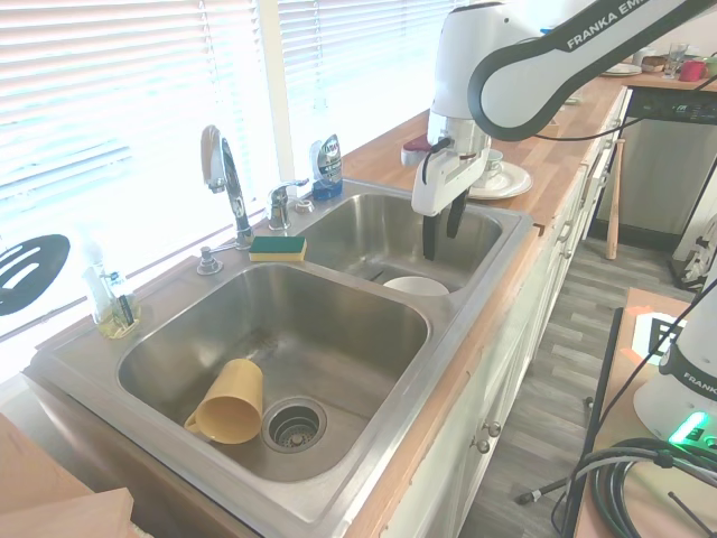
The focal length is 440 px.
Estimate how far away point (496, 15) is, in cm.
53.3
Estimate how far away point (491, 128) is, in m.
0.51
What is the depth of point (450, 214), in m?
0.76
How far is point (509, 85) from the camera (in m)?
0.47
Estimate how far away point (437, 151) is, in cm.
59.3
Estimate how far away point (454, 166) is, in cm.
62.9
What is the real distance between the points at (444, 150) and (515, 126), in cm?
14.2
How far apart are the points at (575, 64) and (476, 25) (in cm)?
14.9
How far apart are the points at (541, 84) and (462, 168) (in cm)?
21.6
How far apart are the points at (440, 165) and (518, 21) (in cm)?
19.1
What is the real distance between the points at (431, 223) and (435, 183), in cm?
8.9
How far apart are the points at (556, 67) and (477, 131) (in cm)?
16.2
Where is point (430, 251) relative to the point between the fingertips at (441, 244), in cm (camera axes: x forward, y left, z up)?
-4.2, 2.6, -1.3
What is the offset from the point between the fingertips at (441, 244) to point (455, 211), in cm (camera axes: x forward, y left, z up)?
0.2, -2.3, 5.7
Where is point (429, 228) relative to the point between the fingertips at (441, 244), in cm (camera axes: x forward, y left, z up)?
-7.1, 3.2, 2.2
